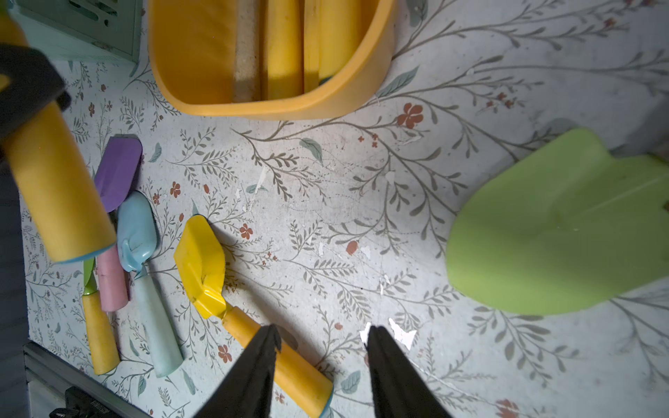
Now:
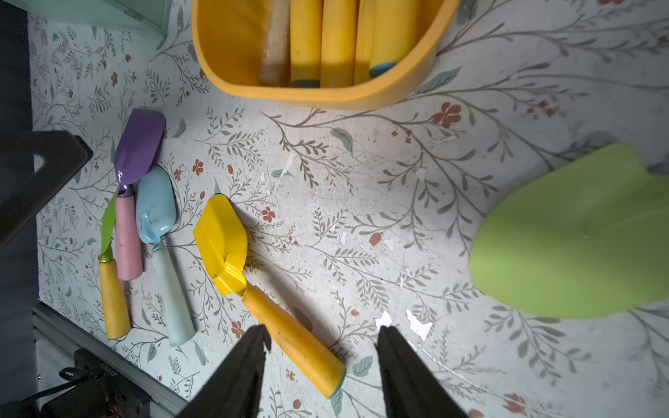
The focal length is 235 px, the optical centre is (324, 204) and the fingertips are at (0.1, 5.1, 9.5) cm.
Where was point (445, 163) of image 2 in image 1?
[412, 164]
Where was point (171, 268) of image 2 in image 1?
[155, 295]
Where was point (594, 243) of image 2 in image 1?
[565, 234]
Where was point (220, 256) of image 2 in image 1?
[199, 279]
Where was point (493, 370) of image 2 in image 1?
[482, 376]
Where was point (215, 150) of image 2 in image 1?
[191, 171]
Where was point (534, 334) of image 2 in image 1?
[519, 334]
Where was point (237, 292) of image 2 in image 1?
[217, 314]
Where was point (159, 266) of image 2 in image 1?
[142, 294]
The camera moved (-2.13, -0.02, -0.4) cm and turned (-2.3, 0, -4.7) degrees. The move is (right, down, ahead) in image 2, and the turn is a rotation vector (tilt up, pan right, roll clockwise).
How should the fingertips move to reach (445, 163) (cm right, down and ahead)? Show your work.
Match in image 1: (412, 164)
Lens distortion: small
Without the rotation = (412, 164) rotated by (2.3, 0, 4.7) degrees = (416, 162)
Parallax in x = 416 - 445 = -29 px
Pixels from centre = 416 - 324 = 92 px
Depth = (focal length × move right - pixels from centre × move ahead) / parallax = (235 × (-2.13) - 92 × (-0.4)) / (-29) = (-500.55 - (-36.8)) / (-29) = -463.75 / (-29) = 16.0 cm
Right of the camera = (x - centre x) × depth / focal length = (445 - 324) × 16.0 / 235 = 8.2 cm
Down from the camera = (y - centre y) × depth / focal length = (163 - 204) × 16.0 / 235 = -2.8 cm
Offset = (right, down, depth) - fingertips = (8.2, -2.8, 16.0) - (0.1, 5.1, 9.5) = (8.1, -7.9, 6.5) cm
Between the fingers? no
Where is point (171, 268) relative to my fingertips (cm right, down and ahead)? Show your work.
Match in image 1: (155, 295)
Lens distortion: small
Without the rotation = (155, 295) rotated by (2.3, 0, 4.7) degrees = (151, 270)
Parallax in x = 151 - 171 = -20 px
Pixels from centre = 151 - 324 = -173 px
Depth = (focal length × move right - pixels from centre × move ahead) / parallax = (235 × (-2.13) - (-173) × (-0.4)) / (-20) = (-500.55 - 69.2) / (-20) = -569.75 / (-20) = 28.5 cm
Right of the camera ≈ -18.4 cm
Down from the camera ≈ 7.2 cm
Offset = (right, down, depth) - fingertips = (-18.4, 7.2, 28.5) - (0.1, 5.1, 9.5) = (-18.5, 2.1, 19.0) cm
Between the fingers? no
